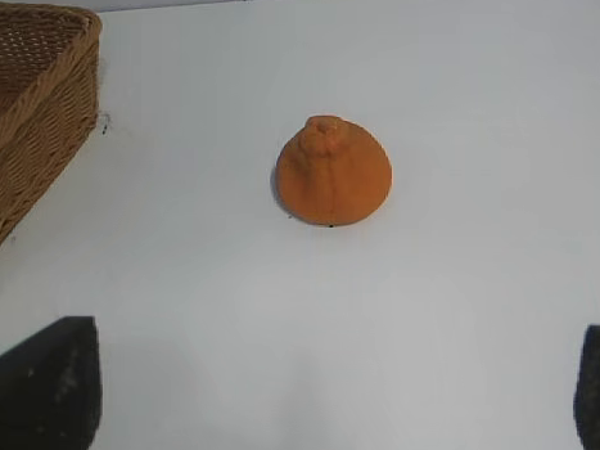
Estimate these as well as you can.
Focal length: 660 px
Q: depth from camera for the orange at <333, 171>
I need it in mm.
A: 497 millimeters.
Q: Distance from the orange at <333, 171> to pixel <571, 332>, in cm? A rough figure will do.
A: 20 centimeters.
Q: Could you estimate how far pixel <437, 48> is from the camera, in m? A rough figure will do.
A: 0.66 meters.
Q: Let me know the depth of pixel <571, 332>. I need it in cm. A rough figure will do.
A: 43 centimeters.
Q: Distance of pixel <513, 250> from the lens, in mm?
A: 481 millimeters.
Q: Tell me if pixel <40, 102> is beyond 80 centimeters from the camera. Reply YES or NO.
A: NO.
